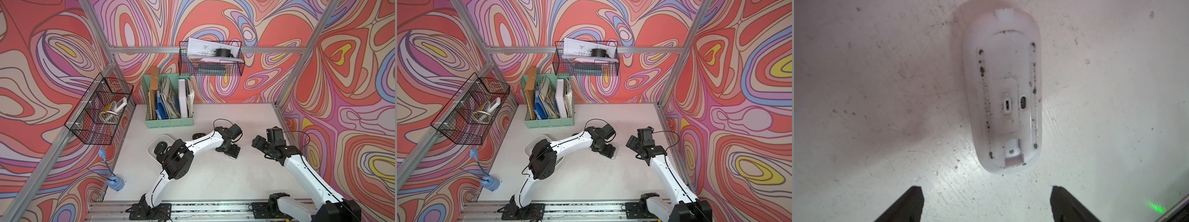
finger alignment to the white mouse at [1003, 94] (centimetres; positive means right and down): [+1, -5]
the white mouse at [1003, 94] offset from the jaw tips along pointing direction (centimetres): 4
